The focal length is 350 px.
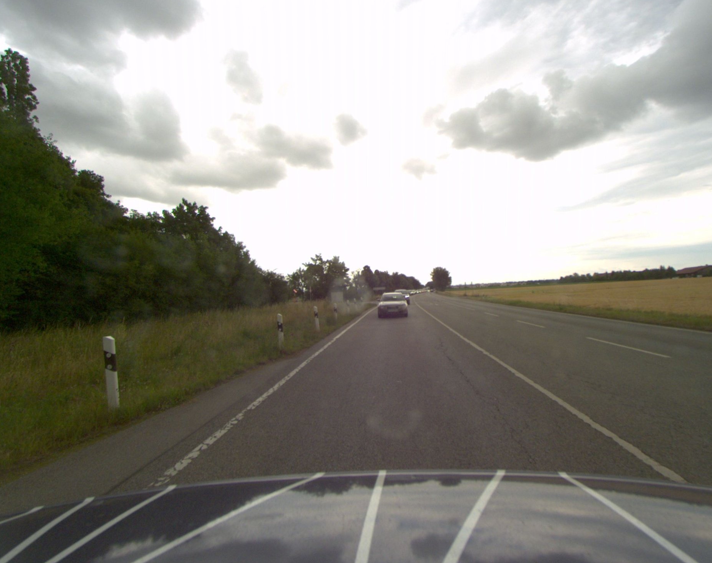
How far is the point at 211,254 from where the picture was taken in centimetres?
2883

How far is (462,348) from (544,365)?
2.72 m

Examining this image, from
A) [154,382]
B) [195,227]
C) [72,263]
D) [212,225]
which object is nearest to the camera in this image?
[154,382]

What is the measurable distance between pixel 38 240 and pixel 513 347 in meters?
14.2

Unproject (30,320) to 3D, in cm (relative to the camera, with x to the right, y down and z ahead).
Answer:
(-1279, 159, 1500)

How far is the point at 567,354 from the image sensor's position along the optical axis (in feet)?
26.1

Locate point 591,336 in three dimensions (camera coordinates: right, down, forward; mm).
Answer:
(7515, 1768, 10473)

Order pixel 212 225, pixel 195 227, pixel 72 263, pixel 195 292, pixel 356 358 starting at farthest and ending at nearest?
pixel 212 225, pixel 195 227, pixel 195 292, pixel 72 263, pixel 356 358

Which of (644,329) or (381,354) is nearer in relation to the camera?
(381,354)

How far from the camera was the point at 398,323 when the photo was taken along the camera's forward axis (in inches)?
679

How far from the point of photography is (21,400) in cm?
533

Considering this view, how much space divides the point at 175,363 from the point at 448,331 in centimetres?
916

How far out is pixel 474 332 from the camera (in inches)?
498

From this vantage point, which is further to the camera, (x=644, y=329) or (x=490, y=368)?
(x=644, y=329)

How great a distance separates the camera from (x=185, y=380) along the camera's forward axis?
718 cm

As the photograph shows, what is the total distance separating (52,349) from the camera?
1050cm

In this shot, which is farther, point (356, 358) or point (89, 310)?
point (89, 310)

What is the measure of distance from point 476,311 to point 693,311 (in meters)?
11.2

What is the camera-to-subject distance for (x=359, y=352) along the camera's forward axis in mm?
9770

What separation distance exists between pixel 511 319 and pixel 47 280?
820 inches

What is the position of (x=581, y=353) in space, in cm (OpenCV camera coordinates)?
(550, 175, 800)

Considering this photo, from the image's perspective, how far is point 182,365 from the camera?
8855 mm

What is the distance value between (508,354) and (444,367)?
2153 mm
